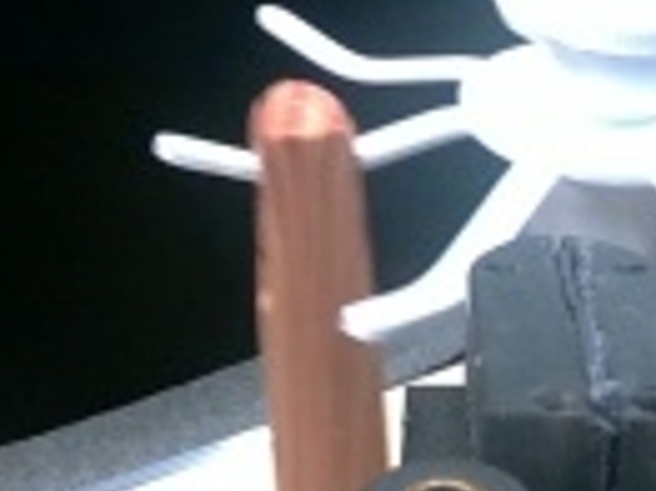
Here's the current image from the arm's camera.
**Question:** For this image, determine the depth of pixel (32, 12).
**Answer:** 118cm

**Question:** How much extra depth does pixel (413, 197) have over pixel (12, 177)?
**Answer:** 21cm

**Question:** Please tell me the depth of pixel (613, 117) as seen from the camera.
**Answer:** 13cm

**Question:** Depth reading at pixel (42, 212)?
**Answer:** 130cm

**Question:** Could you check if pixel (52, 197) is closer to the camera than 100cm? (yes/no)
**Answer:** No

